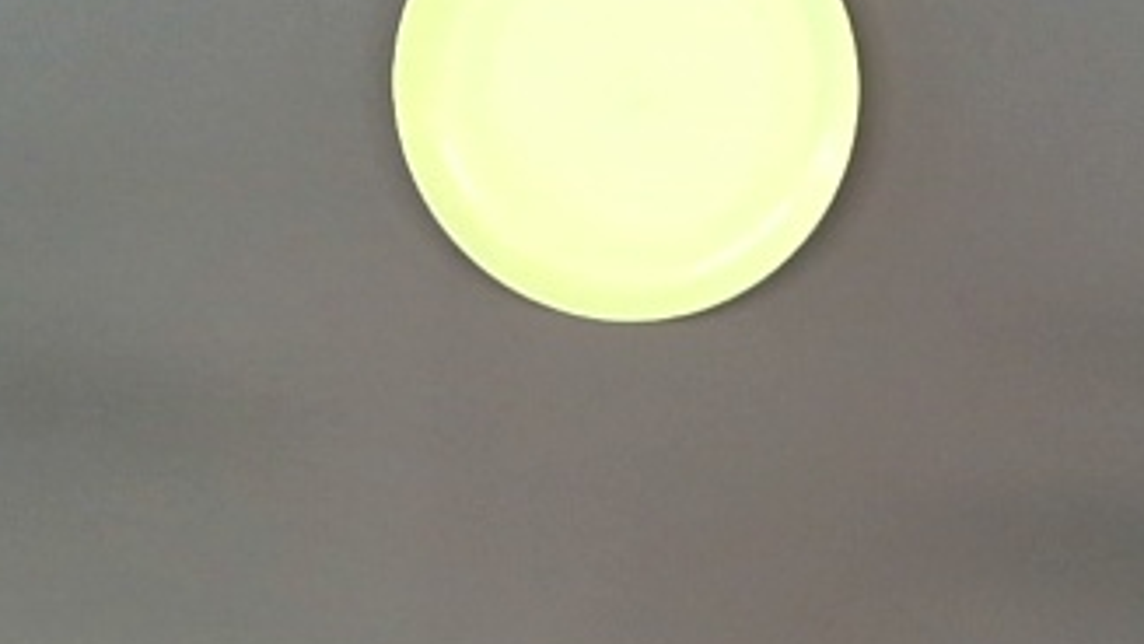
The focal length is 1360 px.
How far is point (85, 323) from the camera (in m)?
0.59
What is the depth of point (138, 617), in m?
0.63
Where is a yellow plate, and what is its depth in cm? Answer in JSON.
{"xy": [620, 57], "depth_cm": 54.7}
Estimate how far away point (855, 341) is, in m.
0.58
